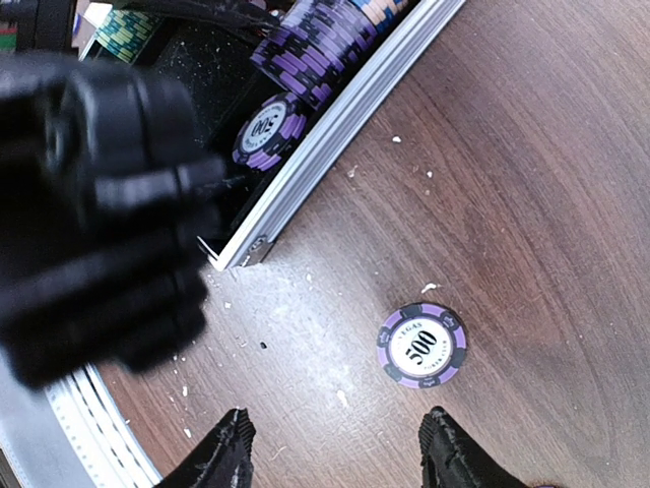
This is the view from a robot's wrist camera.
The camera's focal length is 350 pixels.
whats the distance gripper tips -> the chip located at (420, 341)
2.5 in

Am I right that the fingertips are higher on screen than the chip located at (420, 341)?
no

